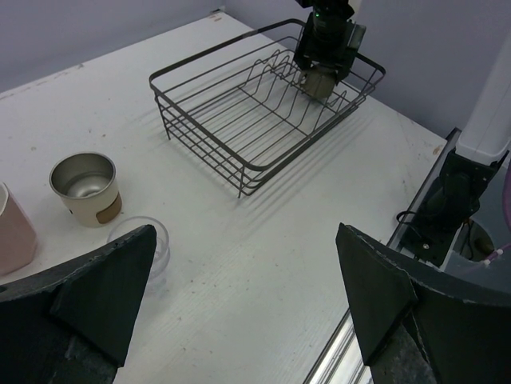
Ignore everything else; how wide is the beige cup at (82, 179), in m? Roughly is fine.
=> 0.10 meters.
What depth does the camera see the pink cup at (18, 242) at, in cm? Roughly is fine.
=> 36 centimeters.
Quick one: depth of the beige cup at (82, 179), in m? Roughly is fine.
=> 0.43 meters.
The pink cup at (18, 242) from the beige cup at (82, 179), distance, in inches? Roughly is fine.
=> 4 inches.
